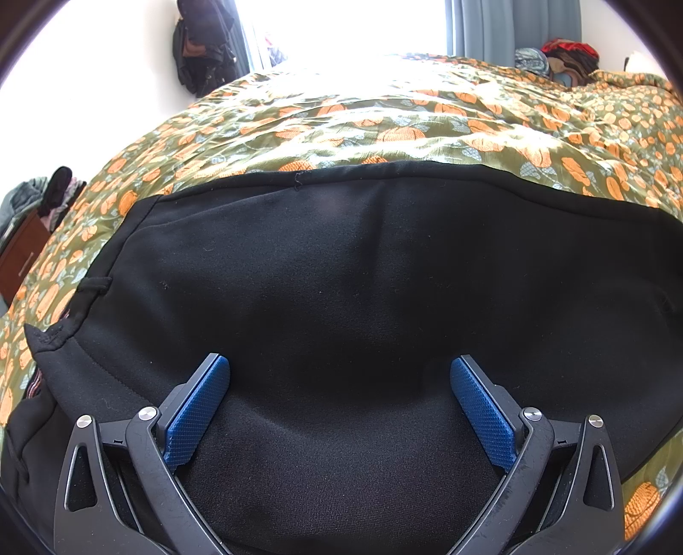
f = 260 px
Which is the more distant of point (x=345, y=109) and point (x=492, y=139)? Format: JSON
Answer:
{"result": "point (x=345, y=109)"}
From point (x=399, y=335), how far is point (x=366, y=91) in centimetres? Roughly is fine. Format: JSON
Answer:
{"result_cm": 43}
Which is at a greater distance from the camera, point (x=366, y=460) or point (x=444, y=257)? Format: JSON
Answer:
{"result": "point (x=444, y=257)"}
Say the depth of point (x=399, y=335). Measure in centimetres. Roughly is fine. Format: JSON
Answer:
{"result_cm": 11}
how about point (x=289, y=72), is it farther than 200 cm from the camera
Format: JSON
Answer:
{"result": false}
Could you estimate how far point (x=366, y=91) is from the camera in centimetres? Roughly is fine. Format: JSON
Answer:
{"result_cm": 36}
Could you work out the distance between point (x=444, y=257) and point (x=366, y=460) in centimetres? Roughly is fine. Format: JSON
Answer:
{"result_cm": 10}
